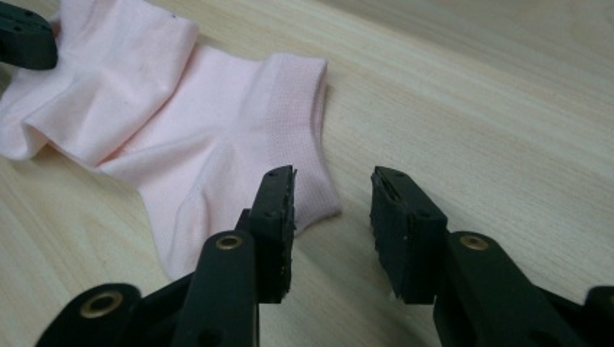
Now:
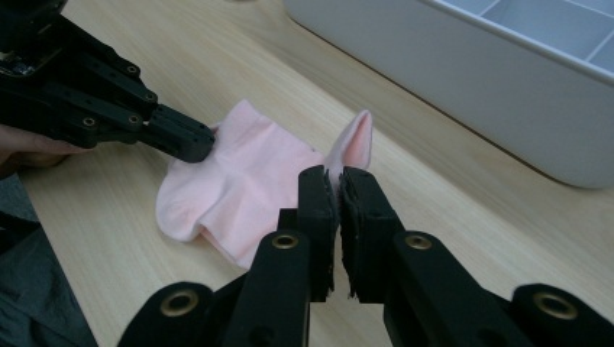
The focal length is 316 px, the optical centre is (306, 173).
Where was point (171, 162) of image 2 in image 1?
[14, 73]
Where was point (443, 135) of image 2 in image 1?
out of view
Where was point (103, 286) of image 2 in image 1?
out of view
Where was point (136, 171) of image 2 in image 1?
out of view
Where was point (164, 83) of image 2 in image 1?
out of view
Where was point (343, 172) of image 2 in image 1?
on the gripper
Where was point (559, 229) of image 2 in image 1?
[510, 38]
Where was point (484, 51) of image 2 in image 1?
out of view
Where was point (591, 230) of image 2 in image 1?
[553, 29]
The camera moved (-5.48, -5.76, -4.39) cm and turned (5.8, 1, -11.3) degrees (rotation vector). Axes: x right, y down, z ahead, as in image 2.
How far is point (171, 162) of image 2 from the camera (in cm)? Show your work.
In image 1: (14, 73)
Lens distortion: small
Corrected for the turn = (14, 73) rotated by (-5.8, -1, 11.3) degrees = (36, 52)
Parallax in x = 36 - 171 = -135 px
Pixels from centre = 36 - 306 = -270 px
Depth = (focal length · move right - pixels from centre · move ahead) / parallax = (316 · (-5.48) - (-270) · (-4.39)) / (-135) = (-1731.68 - 1185.3) / (-135) = -2916.98 / (-135) = 21.6 cm
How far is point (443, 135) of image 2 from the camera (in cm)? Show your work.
In image 1: out of view, so can't triangulate
Estimated depth ≈ 21.7 cm
